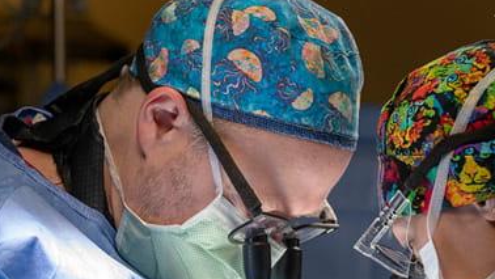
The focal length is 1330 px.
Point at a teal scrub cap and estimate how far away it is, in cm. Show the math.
Location: (259, 56)
Edge pixels: (157, 15), (359, 98)
Apparent size = sqrt((359 - 157)^2 + (98 - 15)^2) = 218 px
Actual size ≈ 20.6 cm
Distance from the camera = focal length * actual size / apparent size = 1330 * 20.6 / 218 = 125.7 cm
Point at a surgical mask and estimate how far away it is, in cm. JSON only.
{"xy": [186, 246], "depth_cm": 126.1}
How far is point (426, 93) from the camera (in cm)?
123.7
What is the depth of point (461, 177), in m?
1.209
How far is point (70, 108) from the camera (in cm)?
133.3
